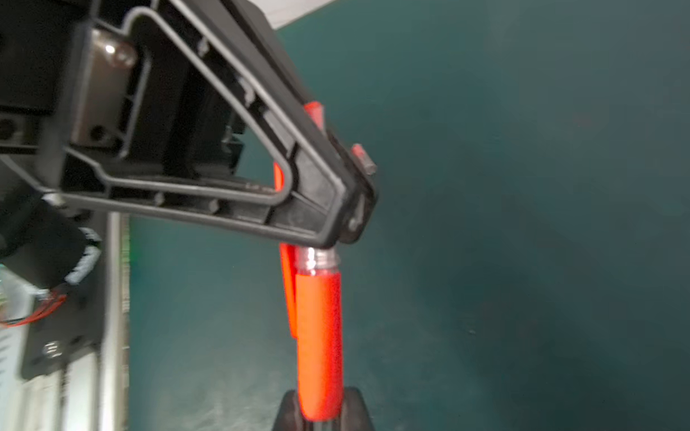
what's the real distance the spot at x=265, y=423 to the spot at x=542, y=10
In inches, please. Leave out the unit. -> 19.1
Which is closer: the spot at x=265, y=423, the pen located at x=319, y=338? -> pen located at x=319, y=338
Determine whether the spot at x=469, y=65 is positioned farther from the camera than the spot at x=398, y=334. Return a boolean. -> true
